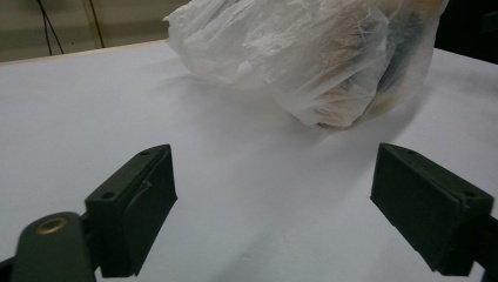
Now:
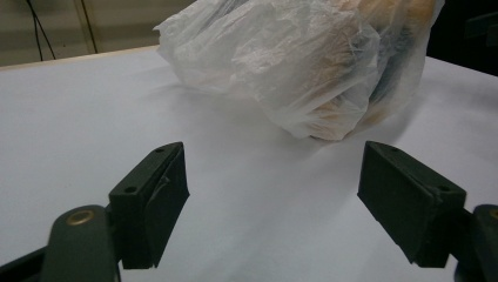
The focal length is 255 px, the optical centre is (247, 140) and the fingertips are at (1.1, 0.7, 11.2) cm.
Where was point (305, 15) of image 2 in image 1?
out of view
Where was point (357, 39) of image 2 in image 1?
[366, 22]
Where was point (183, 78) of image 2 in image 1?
[193, 67]
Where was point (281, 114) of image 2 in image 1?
[291, 97]
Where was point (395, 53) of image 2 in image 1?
[403, 40]
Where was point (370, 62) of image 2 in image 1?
[379, 45]
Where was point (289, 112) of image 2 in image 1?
[299, 95]
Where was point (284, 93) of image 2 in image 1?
[295, 75]
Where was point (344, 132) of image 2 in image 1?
[352, 117]
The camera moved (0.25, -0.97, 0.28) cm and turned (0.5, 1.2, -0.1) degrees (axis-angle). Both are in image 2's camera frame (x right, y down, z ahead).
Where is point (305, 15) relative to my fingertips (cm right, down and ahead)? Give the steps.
In image 1: out of view, so can't triangulate
Estimated depth ≈ 16.6 cm
Right of the camera = (x - centre x) * depth / focal length = (305 - 247) * 16.6 / 255 = 3.8 cm
Down from the camera = (y - centre y) * depth / focal length = (15 - 140) * 16.6 / 255 = -8.1 cm
From the fingertips = (right, down, depth) - fingertips = (3.8, -8.1, 16.6) - (1.1, 0.7, 11.2) = (2.7, -8.8, 5.4) cm
Between the fingers? no
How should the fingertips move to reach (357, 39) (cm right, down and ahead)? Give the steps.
In image 1: (366, 22)
Lens distortion: small
Without the rotation = (366, 22) rotated by (-0.5, -1.2, 0.1) degrees = (359, 26)
Parallax in y = 26 - 39 = -13 px
Pixels from centre = 26 - 140 = -114 px
Depth = (focal length * move down - pixels from centre * move ahead) / parallax = (255 * (-0.97) - (-114) * 0.28) / (-13) = (-247.35 - (-31.92)) / (-13) = -215.43 / (-13) = 16.6 cm
Right of the camera = (x - centre x) * depth / focal length = (357 - 247) * 16.6 / 255 = 7.2 cm
Down from the camera = (y - centre y) * depth / focal length = (39 - 140) * 16.6 / 255 = -6.6 cm
From the fingertips = (right, down, depth) - fingertips = (7.2, -6.6, 16.6) - (1.1, 0.7, 11.2) = (6.1, -7.3, 5.4) cm
Between the fingers? no
